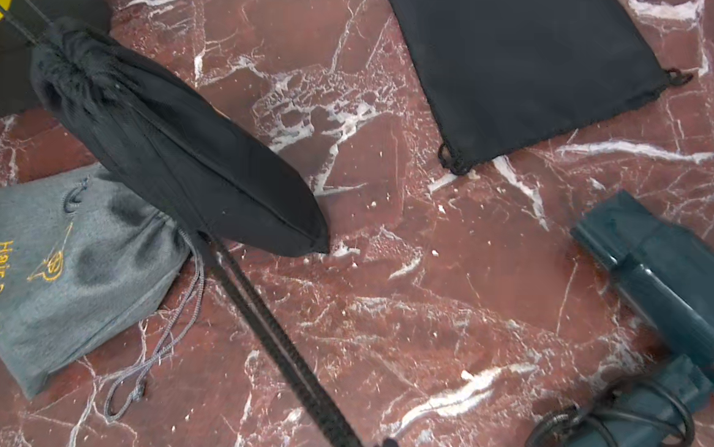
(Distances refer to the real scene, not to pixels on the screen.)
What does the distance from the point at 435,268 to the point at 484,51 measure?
0.219m

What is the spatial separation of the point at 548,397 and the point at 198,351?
0.311 meters

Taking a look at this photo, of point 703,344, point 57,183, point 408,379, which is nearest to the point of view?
point 703,344

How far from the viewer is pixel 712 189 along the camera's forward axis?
0.340 metres

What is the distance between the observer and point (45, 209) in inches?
16.23

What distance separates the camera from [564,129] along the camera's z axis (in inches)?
14.85

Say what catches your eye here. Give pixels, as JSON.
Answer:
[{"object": "drawstring", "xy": [283, 355]}]

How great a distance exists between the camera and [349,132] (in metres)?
0.438

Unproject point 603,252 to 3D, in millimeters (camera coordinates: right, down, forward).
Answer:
(182, 20, 299)

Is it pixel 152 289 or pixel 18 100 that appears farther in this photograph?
pixel 18 100

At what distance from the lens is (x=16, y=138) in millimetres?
545

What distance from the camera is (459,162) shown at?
38.7 cm

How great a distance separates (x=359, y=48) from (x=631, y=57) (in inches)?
10.71

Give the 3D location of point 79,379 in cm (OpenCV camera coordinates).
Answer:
(-27.3, 14.4, 41.4)

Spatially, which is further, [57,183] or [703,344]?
[57,183]

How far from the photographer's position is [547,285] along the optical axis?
346 millimetres

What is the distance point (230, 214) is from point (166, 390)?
0.203 meters

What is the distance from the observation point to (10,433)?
0.413 meters
